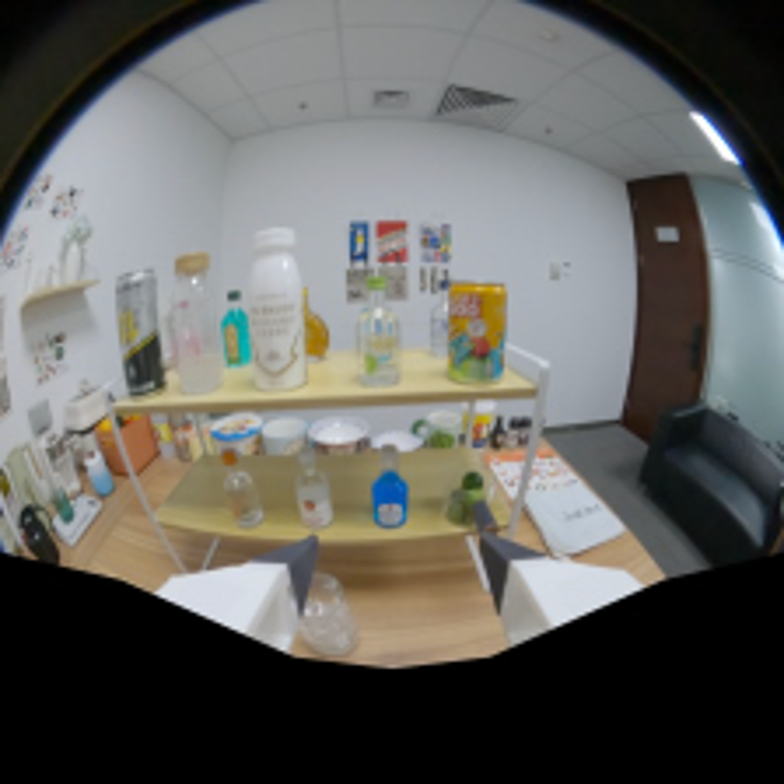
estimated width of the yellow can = 5.1 cm.
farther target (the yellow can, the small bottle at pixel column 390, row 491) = The small bottle.
